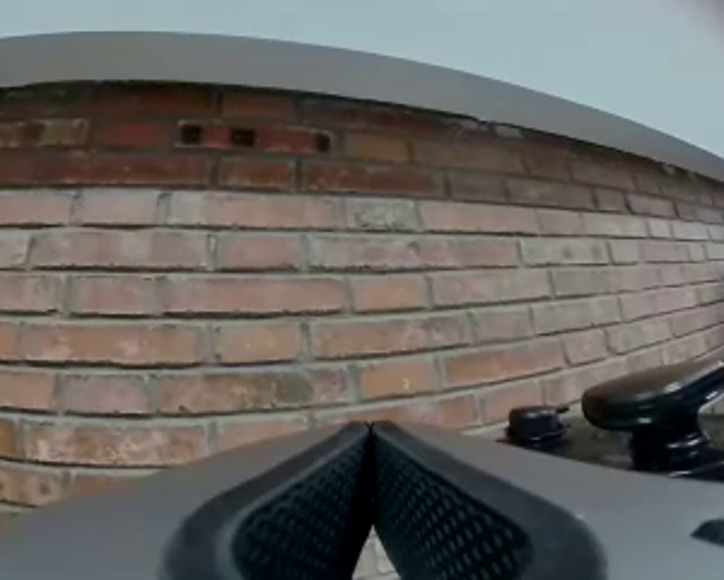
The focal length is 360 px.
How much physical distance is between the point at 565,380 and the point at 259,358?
0.48 meters

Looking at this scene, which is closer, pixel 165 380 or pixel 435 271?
pixel 165 380

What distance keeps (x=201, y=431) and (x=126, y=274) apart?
211 mm

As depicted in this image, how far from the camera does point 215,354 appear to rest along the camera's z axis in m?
0.42

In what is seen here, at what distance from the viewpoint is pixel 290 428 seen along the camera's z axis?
42.8cm

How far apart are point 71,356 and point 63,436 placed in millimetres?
95

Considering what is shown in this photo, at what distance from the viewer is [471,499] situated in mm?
67

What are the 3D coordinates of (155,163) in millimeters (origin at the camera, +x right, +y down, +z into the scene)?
(-284, -167, 441)

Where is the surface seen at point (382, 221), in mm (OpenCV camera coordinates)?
(29, -99, 516)

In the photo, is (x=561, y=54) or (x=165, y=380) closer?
(x=165, y=380)

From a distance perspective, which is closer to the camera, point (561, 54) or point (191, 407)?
point (191, 407)

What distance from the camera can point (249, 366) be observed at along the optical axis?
43.2 centimetres

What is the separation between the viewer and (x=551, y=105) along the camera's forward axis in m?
0.51

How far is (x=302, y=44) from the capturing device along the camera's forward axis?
0.38 meters

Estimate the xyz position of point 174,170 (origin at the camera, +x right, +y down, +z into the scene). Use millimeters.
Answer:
(-256, -158, 447)

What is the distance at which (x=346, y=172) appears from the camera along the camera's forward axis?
0.52 meters

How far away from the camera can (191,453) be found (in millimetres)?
391

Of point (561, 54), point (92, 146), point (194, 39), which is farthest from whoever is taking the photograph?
point (561, 54)

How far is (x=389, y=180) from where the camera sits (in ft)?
1.75

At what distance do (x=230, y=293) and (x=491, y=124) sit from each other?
0.54 meters

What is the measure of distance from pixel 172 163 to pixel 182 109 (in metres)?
0.09

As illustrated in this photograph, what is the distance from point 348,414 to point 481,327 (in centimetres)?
22.9

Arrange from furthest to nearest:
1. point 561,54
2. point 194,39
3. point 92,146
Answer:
point 561,54 > point 92,146 > point 194,39
